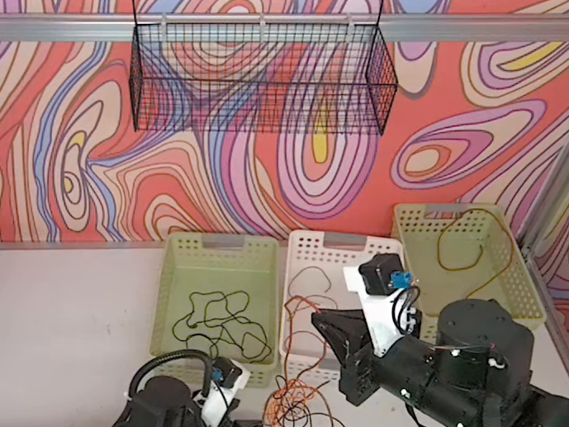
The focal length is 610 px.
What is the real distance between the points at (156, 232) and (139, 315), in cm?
23.2
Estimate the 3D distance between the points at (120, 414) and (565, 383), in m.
0.778
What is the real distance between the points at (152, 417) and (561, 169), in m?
0.938
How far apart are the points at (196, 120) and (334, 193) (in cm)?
31.8
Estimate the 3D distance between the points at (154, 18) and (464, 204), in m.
0.710
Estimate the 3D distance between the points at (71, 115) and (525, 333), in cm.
84.6
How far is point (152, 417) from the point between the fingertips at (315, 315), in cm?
21.8
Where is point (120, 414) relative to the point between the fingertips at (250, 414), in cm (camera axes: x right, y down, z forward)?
-16.8, -2.7, -14.9
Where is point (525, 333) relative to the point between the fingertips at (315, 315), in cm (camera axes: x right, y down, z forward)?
13.1, 1.0, -19.5
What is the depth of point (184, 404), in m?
0.714
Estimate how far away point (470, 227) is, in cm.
124.6
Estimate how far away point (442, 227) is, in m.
1.245
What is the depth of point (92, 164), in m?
1.140
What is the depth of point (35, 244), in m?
1.265
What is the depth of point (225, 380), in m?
0.770
